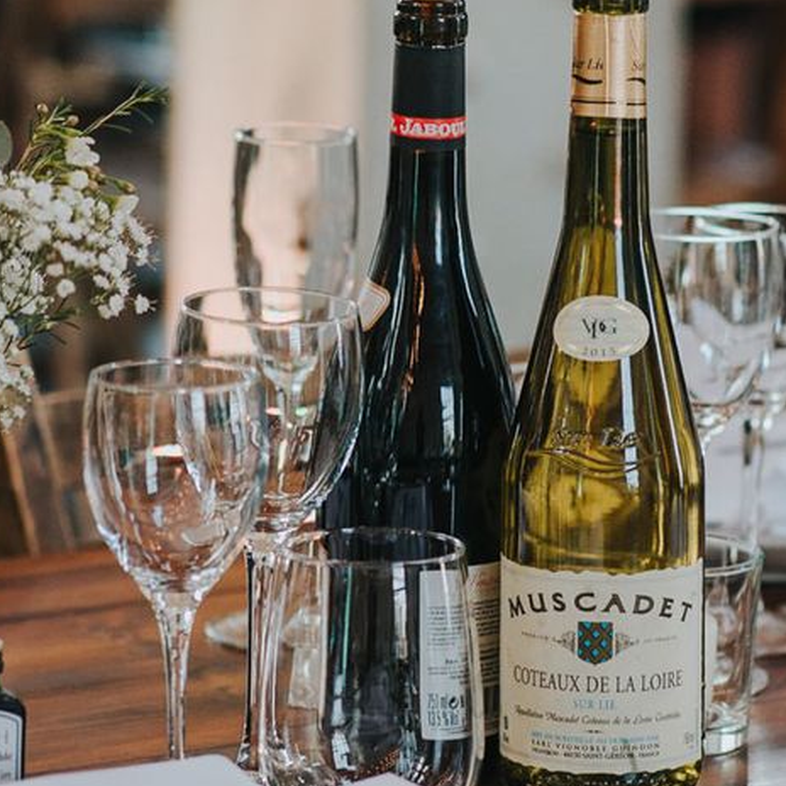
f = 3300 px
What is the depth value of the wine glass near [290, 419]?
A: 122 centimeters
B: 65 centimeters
A: 122 centimeters
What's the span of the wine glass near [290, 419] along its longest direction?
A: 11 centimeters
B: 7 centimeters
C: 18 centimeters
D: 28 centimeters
C: 18 centimeters
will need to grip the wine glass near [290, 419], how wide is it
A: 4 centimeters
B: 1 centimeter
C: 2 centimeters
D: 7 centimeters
D: 7 centimeters
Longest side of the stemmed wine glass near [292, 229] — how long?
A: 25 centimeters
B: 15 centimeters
A: 25 centimeters
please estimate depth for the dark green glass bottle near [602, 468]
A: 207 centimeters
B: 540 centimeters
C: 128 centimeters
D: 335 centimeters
C: 128 centimeters
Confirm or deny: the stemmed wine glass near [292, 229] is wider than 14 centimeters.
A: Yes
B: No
B: No
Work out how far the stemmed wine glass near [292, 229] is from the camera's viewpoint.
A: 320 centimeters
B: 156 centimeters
B: 156 centimeters
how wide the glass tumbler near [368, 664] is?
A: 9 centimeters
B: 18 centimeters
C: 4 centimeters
A: 9 centimeters
